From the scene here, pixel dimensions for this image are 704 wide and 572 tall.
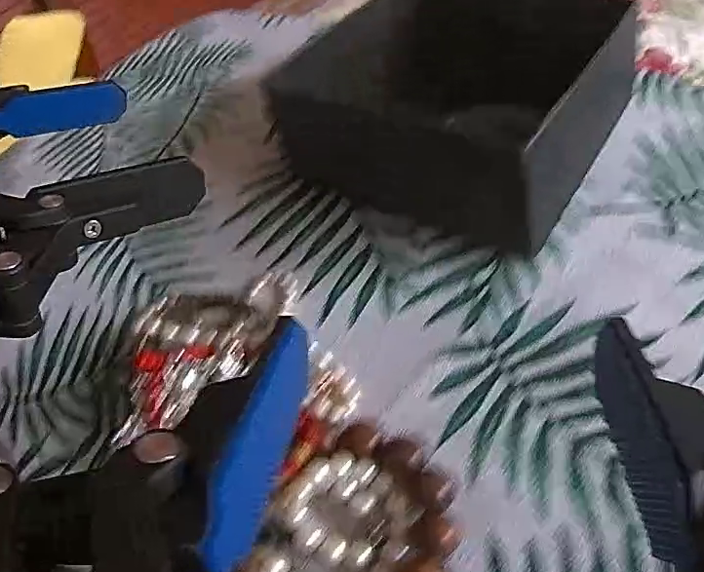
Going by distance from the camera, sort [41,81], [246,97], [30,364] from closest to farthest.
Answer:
[30,364]
[246,97]
[41,81]

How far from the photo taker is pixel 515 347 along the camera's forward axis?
0.655ft

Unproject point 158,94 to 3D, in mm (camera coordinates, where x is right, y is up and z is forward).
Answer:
(-140, 129, 394)

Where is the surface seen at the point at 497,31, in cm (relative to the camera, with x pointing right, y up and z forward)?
(7.4, 13.2, 28.6)

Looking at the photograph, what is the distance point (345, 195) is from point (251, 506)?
19.6cm

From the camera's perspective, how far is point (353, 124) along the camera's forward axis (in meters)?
0.225

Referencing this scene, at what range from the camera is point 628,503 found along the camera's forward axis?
0.503 feet

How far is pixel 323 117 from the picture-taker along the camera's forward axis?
23.5 centimetres

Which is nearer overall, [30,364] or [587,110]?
[587,110]

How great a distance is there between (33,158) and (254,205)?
21.1 centimetres

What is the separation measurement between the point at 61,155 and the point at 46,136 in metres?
0.041

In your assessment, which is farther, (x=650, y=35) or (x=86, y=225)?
(x=650, y=35)

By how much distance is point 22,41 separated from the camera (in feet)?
1.876

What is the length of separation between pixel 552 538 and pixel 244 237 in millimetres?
182

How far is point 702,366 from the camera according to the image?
0.172m

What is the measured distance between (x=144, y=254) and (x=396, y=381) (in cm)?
14.5

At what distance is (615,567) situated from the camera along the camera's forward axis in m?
0.143

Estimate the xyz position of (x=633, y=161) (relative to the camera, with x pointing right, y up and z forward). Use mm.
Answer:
(125, 53, 242)

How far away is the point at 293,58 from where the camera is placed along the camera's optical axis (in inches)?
9.98

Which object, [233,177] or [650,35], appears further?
[650,35]

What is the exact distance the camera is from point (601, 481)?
16.1cm

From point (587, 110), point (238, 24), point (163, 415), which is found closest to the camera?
point (163, 415)

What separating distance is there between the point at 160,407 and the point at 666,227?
7.77 inches
